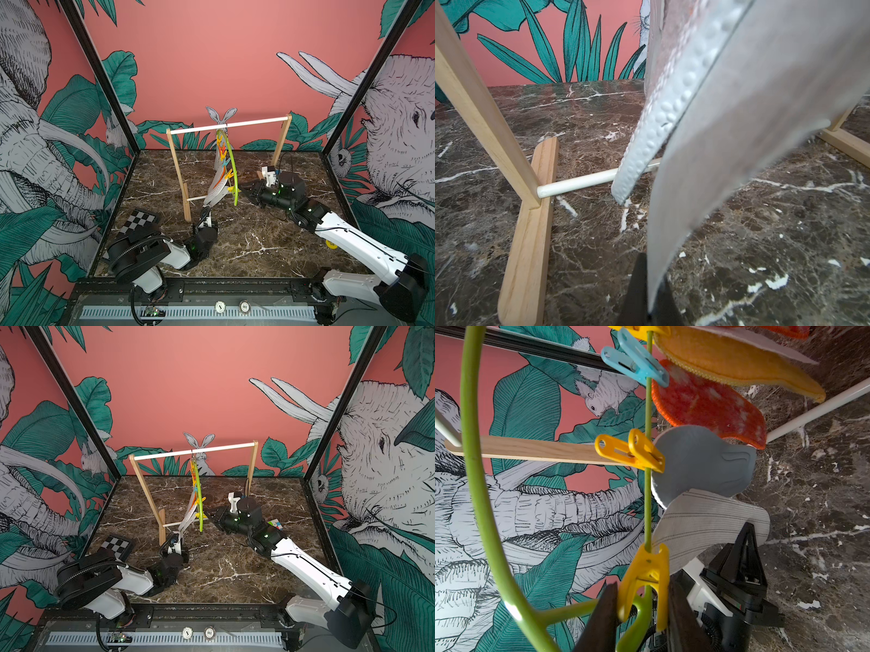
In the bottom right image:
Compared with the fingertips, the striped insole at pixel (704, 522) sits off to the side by 6.5 centimeters right.
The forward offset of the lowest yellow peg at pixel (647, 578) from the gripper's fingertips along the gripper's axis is 1.1 centimeters.
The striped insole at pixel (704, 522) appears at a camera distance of 21.0 centimeters.
